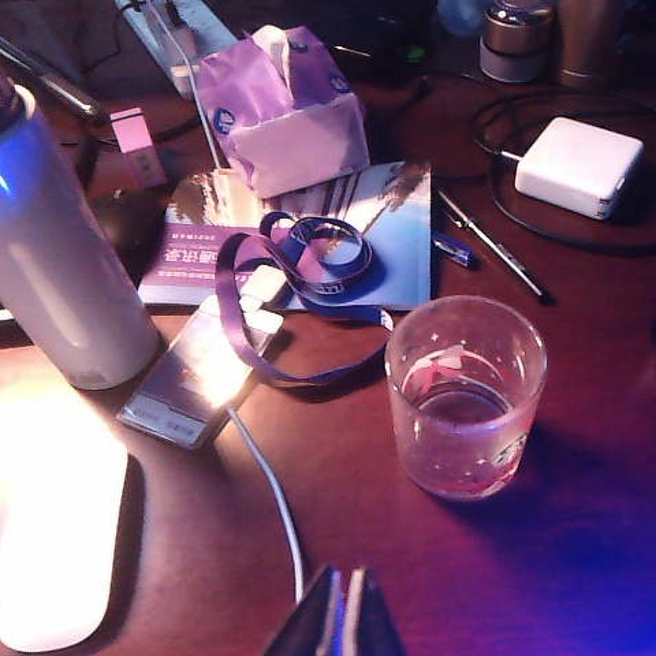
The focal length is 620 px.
Compared with the pen near column 499, row 253, the purple tissue pack near column 294, row 111 sits to the left in the photo.
Of the two objects the white power adapter near column 580, row 163 and the lanyard near column 299, row 253, the farther one from the fingertips is the white power adapter.
the on-screen vertical direction for getting the lanyard near column 299, row 253 to the purple tissue pack near column 294, row 111 is up
